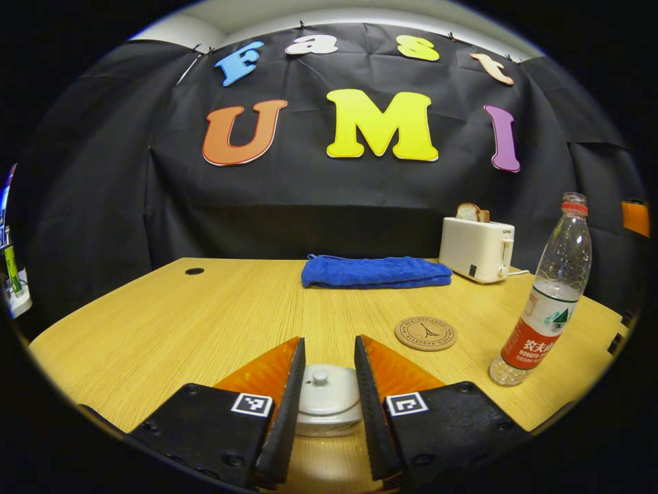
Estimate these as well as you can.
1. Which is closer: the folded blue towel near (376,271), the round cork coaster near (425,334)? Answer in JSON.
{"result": "round cork coaster"}
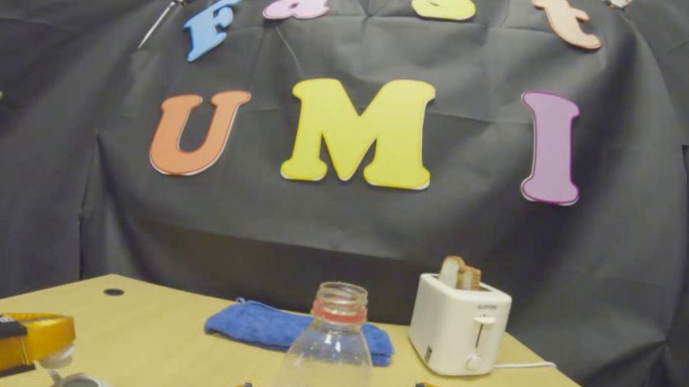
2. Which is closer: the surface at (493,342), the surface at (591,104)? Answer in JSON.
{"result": "surface at (493,342)"}
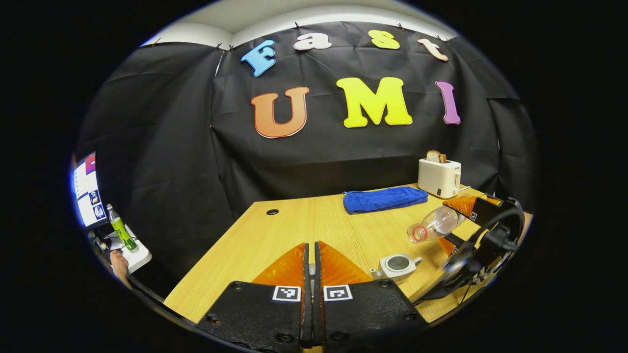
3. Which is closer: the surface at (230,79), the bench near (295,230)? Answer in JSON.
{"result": "bench near (295,230)"}
